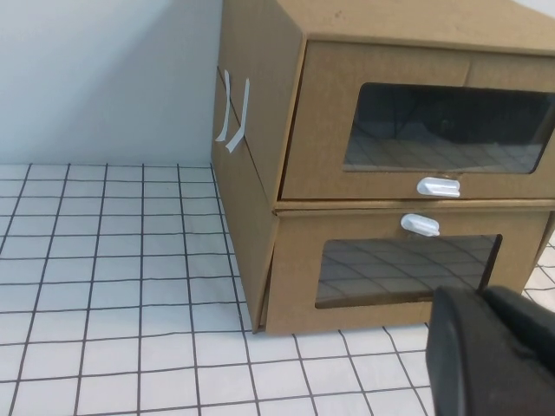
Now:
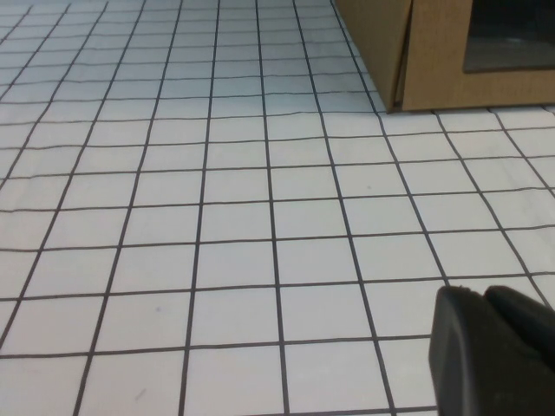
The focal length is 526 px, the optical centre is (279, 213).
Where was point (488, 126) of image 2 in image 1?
[337, 351]
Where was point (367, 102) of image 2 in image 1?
[236, 317]
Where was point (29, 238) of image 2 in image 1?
out of view
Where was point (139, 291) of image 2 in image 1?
out of view
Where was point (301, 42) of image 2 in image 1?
[182, 233]
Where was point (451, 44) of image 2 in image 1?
[304, 288]
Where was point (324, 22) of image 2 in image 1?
[205, 204]
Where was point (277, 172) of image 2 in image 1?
out of view
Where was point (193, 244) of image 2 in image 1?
out of view
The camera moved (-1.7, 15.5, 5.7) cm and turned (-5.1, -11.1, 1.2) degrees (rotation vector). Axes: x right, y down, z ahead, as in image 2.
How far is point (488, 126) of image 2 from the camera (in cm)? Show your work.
Same point in image 1: (337, 351)
Lens distortion: small
Corrected for the turn = (337, 351) rotated by (5.1, 11.1, -1.2) degrees = (444, 304)
Parallax in y = 304 - 126 = 178 px
Pixels from centre = 304 - 213 = 91 px
Depth = (focal length * move down - pixels from centre * move ahead) / parallax = (526 * 15.5 - 91 * 5.7) / 178 = (8153 - 518.7) / 178 = 7634.3 / 178 = 42.9 cm
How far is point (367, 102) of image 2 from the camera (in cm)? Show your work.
Same point in image 1: (236, 317)
Lens distortion: small
Corrected for the turn = (236, 317) rotated by (5.1, 11.1, -1.2) degrees = (340, 269)
Parallax in y = 269 - 102 = 167 px
Pixels from centre = 269 - 213 = 56 px
Depth = (focal length * move down - pixels from centre * move ahead) / parallax = (526 * 15.5 - 56 * 5.7) / 167 = (8153 - 319.2) / 167 = 7833.8 / 167 = 46.9 cm
